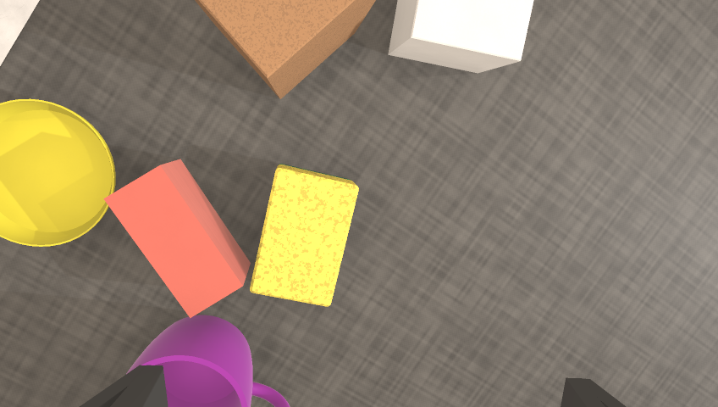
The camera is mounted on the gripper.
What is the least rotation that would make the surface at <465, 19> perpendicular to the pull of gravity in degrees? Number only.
0

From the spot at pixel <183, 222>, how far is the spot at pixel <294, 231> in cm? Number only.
7.5

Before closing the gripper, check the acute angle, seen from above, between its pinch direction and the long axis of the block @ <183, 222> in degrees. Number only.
58

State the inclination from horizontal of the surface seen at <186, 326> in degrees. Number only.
85

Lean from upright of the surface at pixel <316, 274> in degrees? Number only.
90

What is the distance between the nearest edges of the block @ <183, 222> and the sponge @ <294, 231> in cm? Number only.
0.4

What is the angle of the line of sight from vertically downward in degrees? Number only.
12

